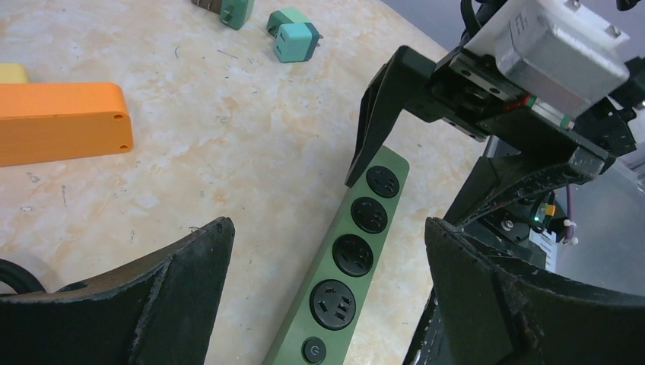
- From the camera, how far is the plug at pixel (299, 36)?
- Roughly 386 millimeters from the viewpoint.
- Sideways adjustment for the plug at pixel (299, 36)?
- Roughly 34 millimeters left for the plug at pixel (299, 36).
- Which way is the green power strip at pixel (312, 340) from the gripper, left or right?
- Left for the green power strip.
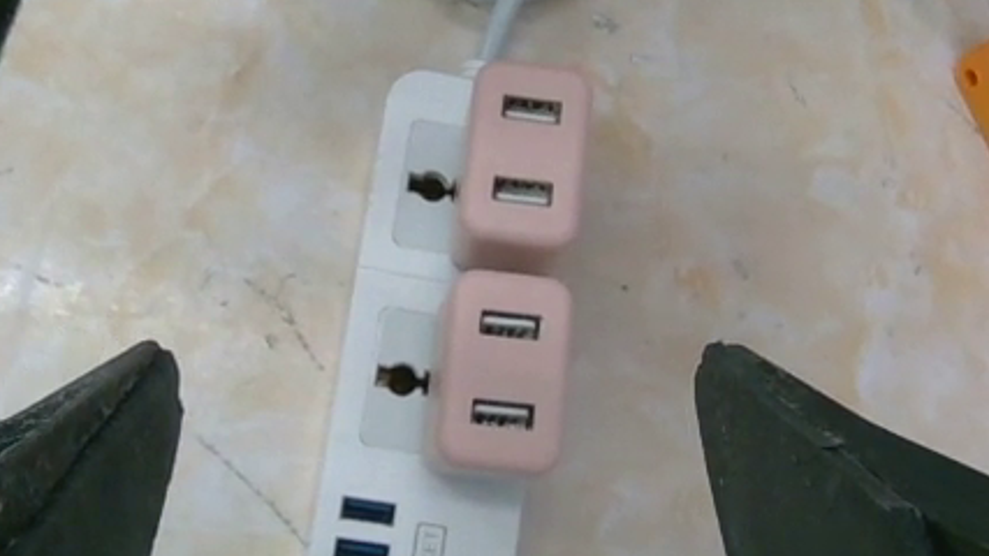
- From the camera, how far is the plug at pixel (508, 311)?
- Roughly 203 millimeters from the viewpoint.
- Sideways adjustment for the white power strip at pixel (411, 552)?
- Roughly 10 millimeters left for the white power strip at pixel (411, 552).
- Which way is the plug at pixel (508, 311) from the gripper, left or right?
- Right for the plug at pixel (508, 311).
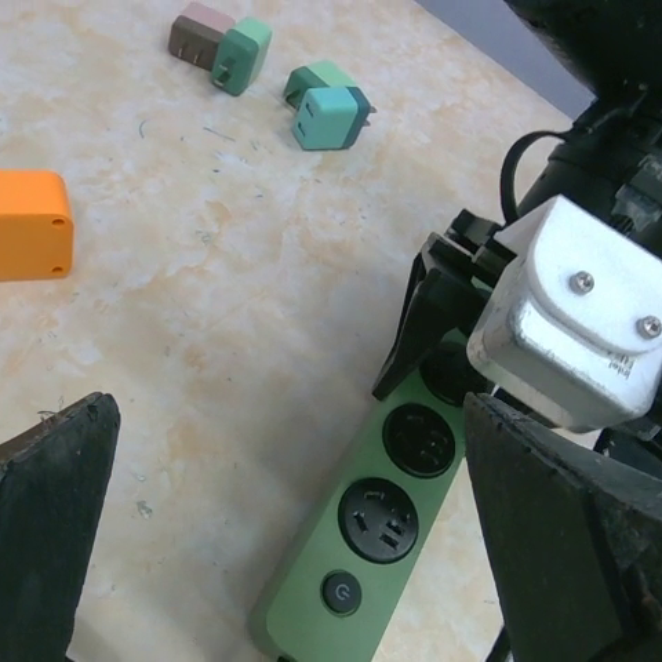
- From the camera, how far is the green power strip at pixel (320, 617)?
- Roughly 240 millimeters from the viewpoint.
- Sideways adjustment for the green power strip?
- Roughly 13 millimeters right for the green power strip.
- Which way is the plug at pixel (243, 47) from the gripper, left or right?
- Left for the plug at pixel (243, 47).
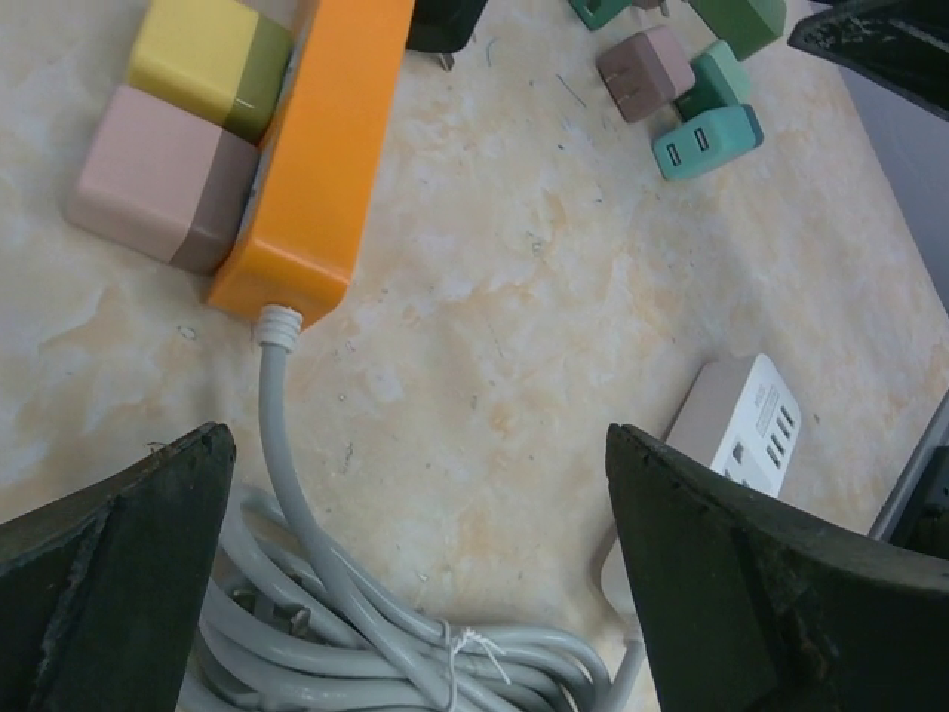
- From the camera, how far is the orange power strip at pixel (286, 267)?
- Roughly 177 millimeters from the viewpoint.
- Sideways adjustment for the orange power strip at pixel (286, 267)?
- Roughly 36 millimeters left for the orange power strip at pixel (286, 267).
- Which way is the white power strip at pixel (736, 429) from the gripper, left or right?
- Right for the white power strip at pixel (736, 429).
